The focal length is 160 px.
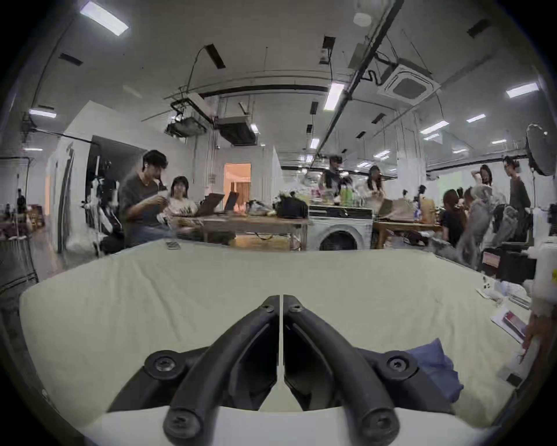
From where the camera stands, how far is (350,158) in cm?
797.3

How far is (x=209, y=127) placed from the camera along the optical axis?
17.042 feet

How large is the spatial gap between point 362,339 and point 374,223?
1253 millimetres

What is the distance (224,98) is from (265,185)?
153.00 inches

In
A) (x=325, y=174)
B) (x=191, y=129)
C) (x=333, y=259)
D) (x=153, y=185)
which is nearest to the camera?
(x=333, y=259)

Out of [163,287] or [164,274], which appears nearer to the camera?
[163,287]

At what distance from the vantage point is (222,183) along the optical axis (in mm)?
6122

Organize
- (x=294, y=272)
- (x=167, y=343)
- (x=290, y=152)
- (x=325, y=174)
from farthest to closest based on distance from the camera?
(x=290, y=152), (x=325, y=174), (x=294, y=272), (x=167, y=343)

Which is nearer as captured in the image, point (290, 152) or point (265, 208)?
point (265, 208)

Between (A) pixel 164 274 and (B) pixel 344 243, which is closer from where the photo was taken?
(A) pixel 164 274

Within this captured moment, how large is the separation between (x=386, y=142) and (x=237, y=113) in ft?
22.591

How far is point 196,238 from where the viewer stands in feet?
4.488

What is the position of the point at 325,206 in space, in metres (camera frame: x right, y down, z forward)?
(0.375, -0.144, 1.304)

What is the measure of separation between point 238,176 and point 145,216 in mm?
5536

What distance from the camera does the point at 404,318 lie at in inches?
12.00

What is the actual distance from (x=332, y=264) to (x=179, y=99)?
18.812 ft

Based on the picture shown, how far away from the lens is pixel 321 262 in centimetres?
78.8

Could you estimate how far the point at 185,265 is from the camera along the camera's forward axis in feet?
2.027

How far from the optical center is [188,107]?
400.8 centimetres

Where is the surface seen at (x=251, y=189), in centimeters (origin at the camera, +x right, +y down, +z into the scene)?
(-104.6, -132.7, 620.9)

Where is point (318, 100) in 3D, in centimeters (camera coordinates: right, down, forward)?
(156.4, -488.4, 524.9)

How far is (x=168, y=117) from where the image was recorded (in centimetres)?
412.0

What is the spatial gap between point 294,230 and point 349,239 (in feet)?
1.602
